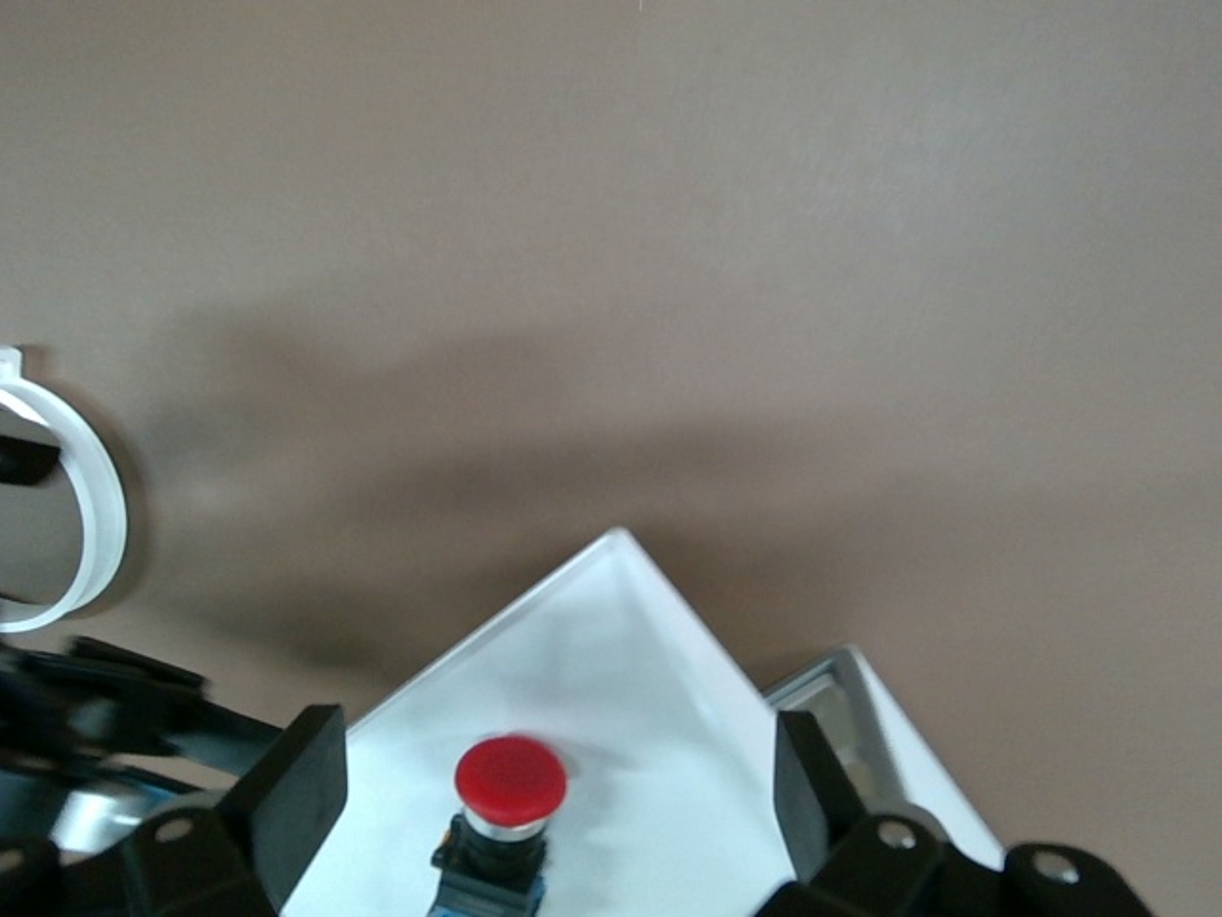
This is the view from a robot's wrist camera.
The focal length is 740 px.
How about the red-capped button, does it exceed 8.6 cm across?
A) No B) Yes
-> A
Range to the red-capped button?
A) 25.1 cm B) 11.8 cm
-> A
